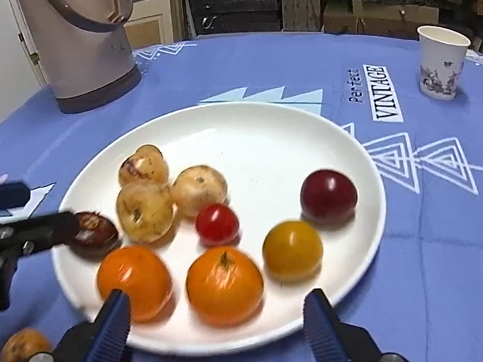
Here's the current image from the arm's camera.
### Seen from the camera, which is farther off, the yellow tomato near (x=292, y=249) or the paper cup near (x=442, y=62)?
the paper cup

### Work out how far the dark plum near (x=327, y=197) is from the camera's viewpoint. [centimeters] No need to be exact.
22 centimeters

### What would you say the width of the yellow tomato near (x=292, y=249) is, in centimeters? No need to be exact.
4 centimeters

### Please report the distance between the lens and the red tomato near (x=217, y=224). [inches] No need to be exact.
9 inches

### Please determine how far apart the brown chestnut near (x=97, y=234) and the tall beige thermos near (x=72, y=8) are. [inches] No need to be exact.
14 inches

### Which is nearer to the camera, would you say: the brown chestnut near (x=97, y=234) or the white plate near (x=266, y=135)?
the brown chestnut

